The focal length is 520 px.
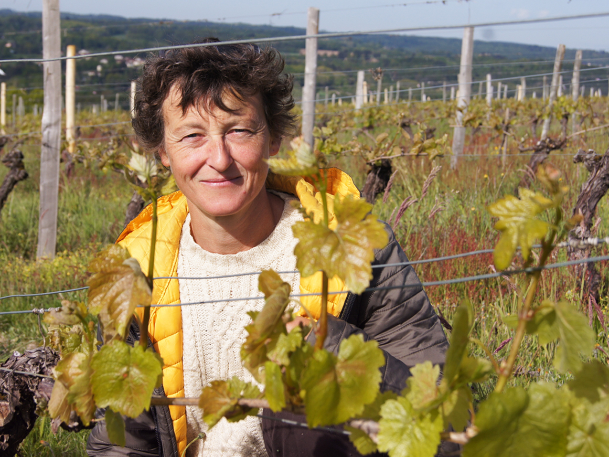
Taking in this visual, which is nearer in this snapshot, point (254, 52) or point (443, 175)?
point (254, 52)

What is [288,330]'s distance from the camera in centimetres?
111

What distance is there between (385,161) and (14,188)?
5359 millimetres

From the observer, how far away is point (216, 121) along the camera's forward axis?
1.60 m

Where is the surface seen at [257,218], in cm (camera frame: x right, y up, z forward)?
(-16, 4, 181)

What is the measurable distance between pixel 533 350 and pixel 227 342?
1.45m

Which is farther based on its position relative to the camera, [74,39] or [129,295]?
[74,39]

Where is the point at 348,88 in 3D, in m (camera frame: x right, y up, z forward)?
(4.84, 15.36, 57.44)

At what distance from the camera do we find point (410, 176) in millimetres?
5331

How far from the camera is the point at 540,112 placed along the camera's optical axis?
30.6 ft

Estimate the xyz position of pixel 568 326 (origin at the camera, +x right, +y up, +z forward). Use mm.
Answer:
(315, -116, 628)

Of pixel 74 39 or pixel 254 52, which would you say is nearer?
pixel 254 52

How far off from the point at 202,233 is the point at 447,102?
1769 centimetres

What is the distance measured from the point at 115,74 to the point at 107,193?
2216 inches

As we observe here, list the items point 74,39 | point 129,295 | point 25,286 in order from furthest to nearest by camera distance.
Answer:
point 74,39 → point 25,286 → point 129,295

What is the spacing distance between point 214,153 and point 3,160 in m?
4.77

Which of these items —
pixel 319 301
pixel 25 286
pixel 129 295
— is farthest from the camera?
pixel 25 286

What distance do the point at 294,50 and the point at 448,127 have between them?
6452 cm

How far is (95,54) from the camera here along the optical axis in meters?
2.25

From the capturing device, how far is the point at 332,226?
155cm

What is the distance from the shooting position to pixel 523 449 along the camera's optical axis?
0.61 meters

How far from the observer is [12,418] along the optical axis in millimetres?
1461

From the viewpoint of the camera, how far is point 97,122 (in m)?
16.8
